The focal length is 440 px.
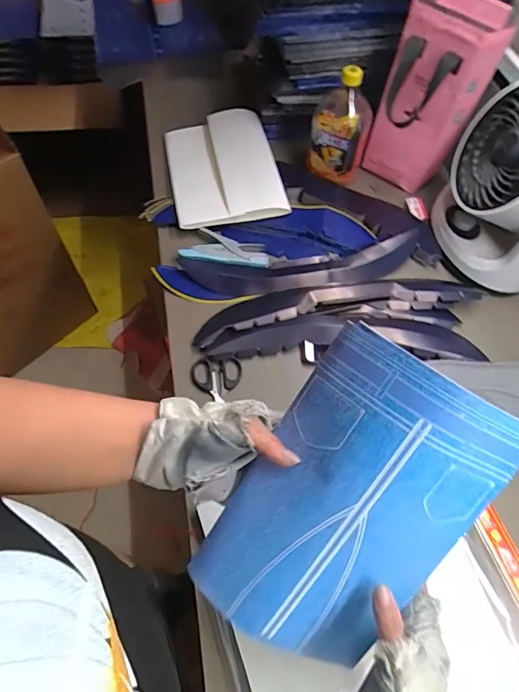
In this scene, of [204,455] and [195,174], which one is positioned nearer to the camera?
[204,455]

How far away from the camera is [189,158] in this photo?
1001 mm

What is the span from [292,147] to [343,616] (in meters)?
0.94

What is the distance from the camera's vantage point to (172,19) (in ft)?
3.79

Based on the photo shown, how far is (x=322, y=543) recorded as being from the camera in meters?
0.36

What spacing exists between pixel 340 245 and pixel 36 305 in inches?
38.50

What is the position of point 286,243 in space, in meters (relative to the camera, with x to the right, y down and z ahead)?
(0.051, -0.188, 0.807)

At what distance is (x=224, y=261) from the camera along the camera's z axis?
0.75 m

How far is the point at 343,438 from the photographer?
356 millimetres

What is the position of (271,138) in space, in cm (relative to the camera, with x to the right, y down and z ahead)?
(2.7, -47.2, 99.6)

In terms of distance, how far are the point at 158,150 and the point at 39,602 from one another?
1.02 m

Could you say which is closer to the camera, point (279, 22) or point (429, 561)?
point (429, 561)

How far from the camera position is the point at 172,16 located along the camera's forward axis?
114.7 centimetres

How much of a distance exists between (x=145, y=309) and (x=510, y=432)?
141.0 centimetres

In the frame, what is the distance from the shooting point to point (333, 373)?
361 millimetres

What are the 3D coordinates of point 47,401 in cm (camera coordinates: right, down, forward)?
(-16.9, 4.4, 34.9)

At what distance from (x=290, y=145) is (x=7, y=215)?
2.341 ft

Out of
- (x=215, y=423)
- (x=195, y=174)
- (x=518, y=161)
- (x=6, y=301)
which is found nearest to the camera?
(x=215, y=423)

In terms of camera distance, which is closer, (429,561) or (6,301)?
(429,561)

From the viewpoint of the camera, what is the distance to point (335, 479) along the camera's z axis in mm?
359

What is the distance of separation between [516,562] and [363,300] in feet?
1.37

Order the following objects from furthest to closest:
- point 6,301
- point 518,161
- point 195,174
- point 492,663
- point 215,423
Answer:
1. point 6,301
2. point 195,174
3. point 518,161
4. point 492,663
5. point 215,423

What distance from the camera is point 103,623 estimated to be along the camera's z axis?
0.20 meters
